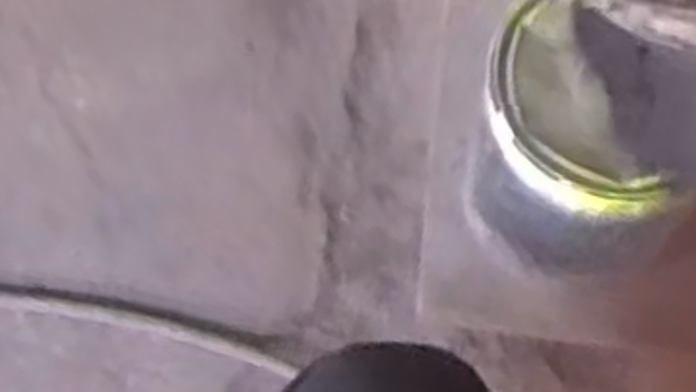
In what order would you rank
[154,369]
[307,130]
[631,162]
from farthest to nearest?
[307,130] > [154,369] > [631,162]

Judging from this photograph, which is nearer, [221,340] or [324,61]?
[221,340]

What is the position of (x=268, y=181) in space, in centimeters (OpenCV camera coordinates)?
(-6.3, -1.1, 94.4)

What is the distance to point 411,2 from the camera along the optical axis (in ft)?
3.319

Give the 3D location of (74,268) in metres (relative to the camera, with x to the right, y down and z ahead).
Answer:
(-0.209, 0.056, 0.912)

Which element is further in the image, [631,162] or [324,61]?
[324,61]

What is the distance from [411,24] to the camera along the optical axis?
39.66 inches

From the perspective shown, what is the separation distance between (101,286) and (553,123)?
37.9 centimetres

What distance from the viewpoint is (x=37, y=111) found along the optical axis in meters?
0.952

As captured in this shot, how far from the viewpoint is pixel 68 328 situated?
88.6cm

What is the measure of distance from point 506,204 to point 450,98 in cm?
15.8

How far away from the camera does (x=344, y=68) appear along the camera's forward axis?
3.247ft

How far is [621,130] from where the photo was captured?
0.733m

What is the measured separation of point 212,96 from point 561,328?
334mm

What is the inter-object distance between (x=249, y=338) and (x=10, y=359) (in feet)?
0.583

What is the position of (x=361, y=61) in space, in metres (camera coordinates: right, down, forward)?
(0.012, -0.113, 0.994)

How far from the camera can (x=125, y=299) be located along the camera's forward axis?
2.938ft

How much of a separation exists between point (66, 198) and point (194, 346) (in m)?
0.159

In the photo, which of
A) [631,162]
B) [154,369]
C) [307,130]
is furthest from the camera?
[307,130]

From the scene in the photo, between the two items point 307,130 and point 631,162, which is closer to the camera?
point 631,162

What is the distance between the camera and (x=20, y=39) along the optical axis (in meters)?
0.968

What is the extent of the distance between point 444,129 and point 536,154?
0.720ft

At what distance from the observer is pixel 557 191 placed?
2.330ft
